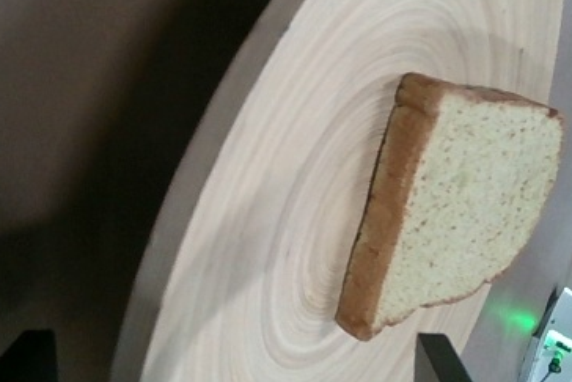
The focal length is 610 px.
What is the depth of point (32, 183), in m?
0.14
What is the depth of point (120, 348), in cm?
13.4
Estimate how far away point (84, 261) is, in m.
0.17
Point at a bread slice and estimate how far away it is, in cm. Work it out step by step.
Pixel: (469, 156)
Edges: (428, 306), (489, 88)
Size in pixels = sqrt((489 - 428)^2 + (306 - 88)^2) = 226 px
Physical size: about 11.1 cm
Depth = focal length * physical size / size in pixels = 610 * 11.1 / 226 = 30.0 cm
